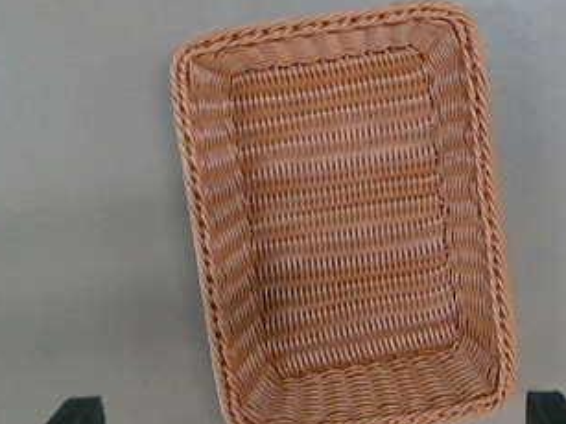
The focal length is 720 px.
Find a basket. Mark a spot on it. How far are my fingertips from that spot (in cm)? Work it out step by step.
Where the fingertips would meet: pixel (317, 406), depth ≈ 16.4 cm
Basket: pixel (332, 133), depth ≈ 61.5 cm
Ahead = object depth - fingertip depth = 61.5 - 16.4 = 45.1 cm
Right of the fingertips ≈ -1.6 cm
Down from the fingertips ≈ -7.1 cm
Distance = √(ahead² + right² + down²) = √(45.1² + (-1.6)² + (-7.1)²) = 45.7 cm
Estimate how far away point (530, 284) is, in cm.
63.2
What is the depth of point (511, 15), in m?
0.608
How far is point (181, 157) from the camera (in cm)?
62.0
